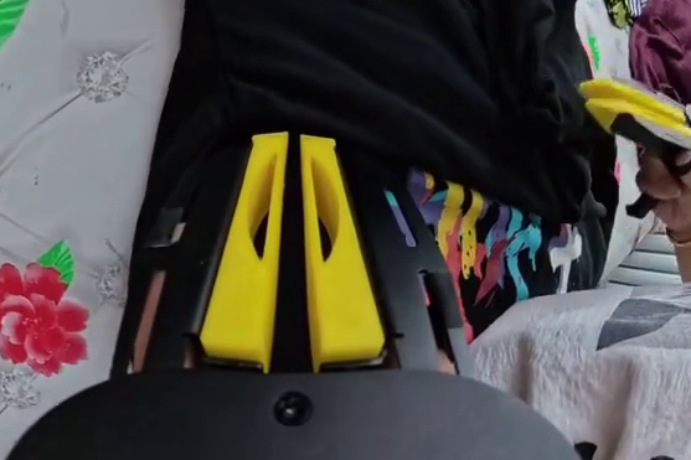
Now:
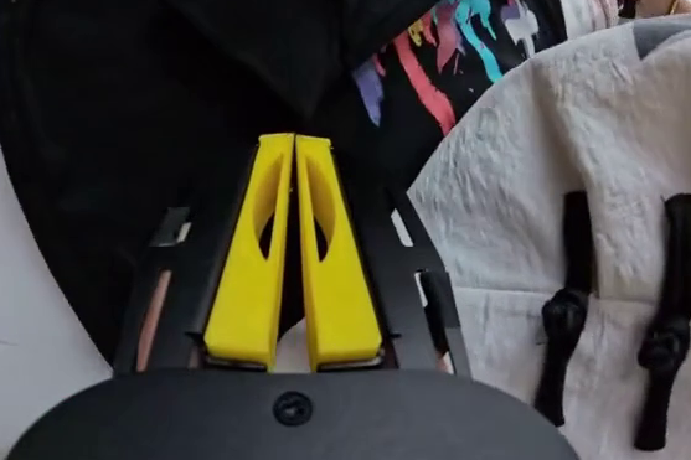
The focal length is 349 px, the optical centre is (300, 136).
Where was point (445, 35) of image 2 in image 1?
[492, 268]
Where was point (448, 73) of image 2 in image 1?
[482, 305]
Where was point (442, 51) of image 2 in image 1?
[484, 284]
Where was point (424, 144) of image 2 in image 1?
hidden
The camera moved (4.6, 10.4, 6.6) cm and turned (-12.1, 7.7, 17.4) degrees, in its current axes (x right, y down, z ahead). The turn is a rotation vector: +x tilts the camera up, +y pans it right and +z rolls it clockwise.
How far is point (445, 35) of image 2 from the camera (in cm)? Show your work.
In image 1: (492, 268)
Lens distortion: too large to triangulate
Depth ~ 30.2 cm
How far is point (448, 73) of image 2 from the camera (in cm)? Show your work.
In image 1: (482, 305)
Lens distortion: too large to triangulate
Depth ~ 29.5 cm
